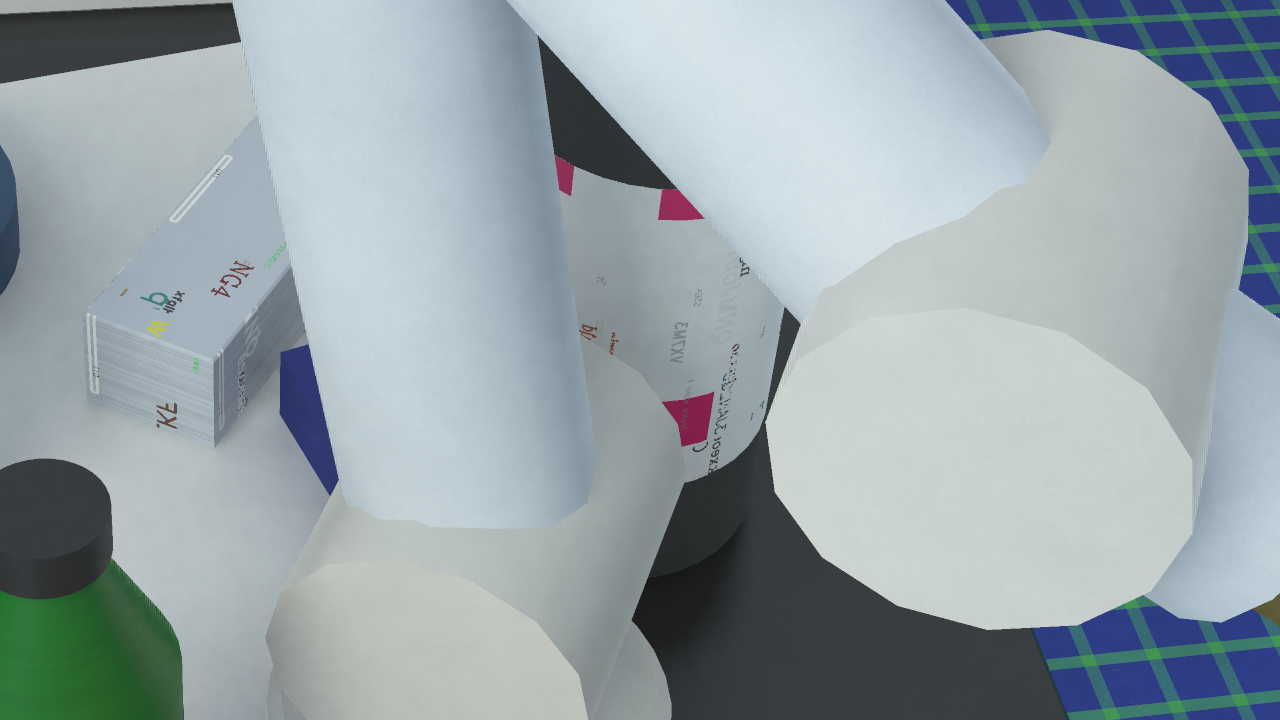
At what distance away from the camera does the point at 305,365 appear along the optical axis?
0.863 meters

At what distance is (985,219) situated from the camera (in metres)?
0.536

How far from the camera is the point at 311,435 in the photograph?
0.861m

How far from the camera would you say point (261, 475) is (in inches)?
34.05

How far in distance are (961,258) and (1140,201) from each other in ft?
0.146

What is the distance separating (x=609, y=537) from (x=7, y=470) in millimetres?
159

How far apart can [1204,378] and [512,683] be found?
21.5 centimetres

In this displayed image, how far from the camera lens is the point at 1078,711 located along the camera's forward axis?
5.864 ft

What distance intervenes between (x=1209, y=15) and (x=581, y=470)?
1766 millimetres

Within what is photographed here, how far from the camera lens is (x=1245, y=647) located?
1.841 metres

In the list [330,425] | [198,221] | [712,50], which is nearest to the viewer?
[712,50]

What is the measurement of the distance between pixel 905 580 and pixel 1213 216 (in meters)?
0.097

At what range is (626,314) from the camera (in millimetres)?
773

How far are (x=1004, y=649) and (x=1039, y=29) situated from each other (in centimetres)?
153.2

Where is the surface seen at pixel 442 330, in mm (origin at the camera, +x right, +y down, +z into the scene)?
(-45, -7, 636)

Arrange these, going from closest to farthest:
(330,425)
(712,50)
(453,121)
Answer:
(712,50) → (453,121) → (330,425)

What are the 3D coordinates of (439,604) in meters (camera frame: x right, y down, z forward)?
(-0.048, 0.059, 0.673)

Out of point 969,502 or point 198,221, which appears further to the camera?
point 198,221

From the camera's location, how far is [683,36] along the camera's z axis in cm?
53.4

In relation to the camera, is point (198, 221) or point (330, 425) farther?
point (198, 221)

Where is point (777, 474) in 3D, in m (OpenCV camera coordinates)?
(0.027, 0.023, 0.558)

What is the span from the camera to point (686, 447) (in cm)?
81.3

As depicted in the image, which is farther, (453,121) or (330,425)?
(330,425)
